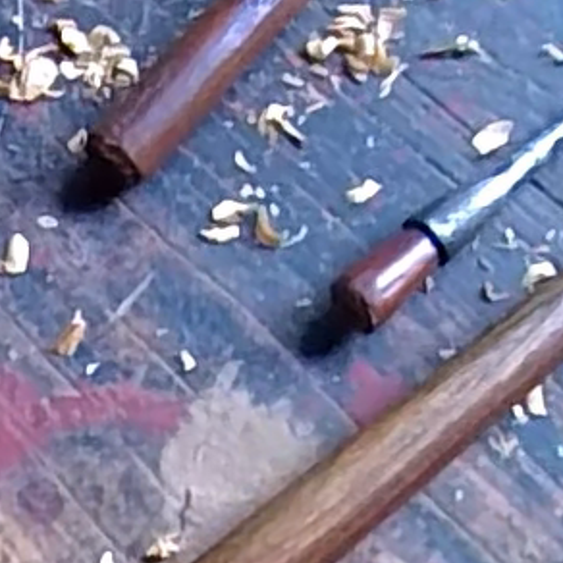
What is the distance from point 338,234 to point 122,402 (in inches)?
2.58

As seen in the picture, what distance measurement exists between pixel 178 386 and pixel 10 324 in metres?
0.041

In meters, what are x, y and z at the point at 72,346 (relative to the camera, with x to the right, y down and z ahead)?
(-0.048, 0.015, 0.262)

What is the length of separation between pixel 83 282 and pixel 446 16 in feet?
0.390

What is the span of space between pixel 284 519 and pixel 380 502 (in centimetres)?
2.1

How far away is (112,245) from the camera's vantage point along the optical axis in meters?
0.272

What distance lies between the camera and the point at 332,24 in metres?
0.301

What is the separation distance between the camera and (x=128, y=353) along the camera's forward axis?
26.3 centimetres

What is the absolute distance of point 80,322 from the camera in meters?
0.264

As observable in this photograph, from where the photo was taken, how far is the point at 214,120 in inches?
11.27

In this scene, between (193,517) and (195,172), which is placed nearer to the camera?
(193,517)

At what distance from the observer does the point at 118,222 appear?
0.902ft

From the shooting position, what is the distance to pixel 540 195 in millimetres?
287

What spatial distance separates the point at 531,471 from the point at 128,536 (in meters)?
0.088

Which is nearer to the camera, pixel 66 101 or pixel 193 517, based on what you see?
pixel 193 517

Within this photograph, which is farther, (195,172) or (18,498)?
(195,172)

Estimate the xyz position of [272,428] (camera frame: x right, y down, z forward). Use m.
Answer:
(-0.002, 0.032, 0.259)

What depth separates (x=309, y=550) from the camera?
0.232 meters

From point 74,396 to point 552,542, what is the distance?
4.21 inches

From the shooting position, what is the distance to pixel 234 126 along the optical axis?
28.7 centimetres

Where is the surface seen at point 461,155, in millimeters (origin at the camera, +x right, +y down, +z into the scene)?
(44, -31, 291)
